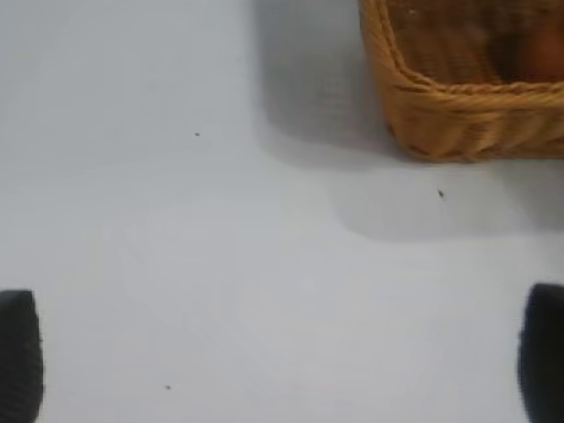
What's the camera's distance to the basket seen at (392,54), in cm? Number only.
41.5
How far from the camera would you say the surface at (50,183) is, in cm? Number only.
45.2
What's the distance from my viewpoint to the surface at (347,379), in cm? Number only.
38.6
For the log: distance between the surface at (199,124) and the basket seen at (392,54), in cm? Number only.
14.7
